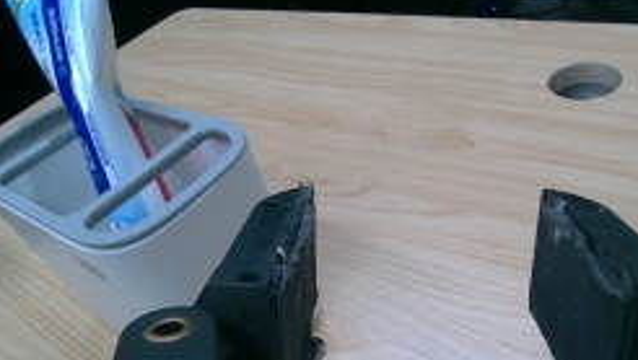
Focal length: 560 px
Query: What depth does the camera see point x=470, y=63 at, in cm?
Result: 45.2 centimetres.
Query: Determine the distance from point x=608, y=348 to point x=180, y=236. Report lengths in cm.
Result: 16.4 centimetres.
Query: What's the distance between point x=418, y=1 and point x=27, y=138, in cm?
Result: 137.8 centimetres.
